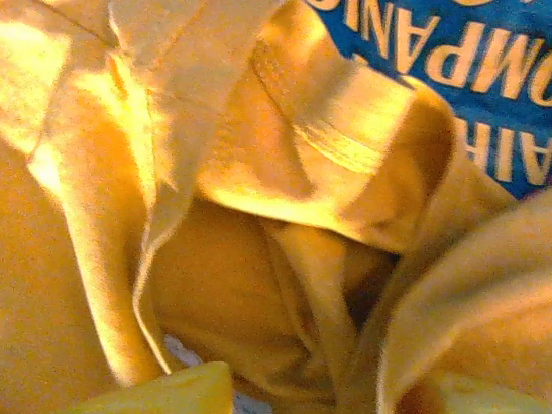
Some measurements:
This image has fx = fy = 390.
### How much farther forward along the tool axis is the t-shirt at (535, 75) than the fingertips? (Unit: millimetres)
I'd say 92 mm.

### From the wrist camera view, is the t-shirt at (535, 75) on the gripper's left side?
No.

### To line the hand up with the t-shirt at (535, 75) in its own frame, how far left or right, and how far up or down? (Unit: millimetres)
To center the t-shirt at (535, 75) on the tool axis, the gripper moves 79 mm to the right and 62 mm up.

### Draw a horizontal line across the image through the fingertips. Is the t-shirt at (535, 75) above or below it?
The t-shirt at (535, 75) appears above the fingertips in the image.

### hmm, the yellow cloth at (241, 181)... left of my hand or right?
Left, as far as I can tell.

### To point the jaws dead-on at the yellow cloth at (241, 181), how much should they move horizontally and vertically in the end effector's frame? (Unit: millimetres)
You'd move 23 mm to the left and 39 mm up.

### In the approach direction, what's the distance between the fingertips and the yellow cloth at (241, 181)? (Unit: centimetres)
3.6 cm along the approach axis.

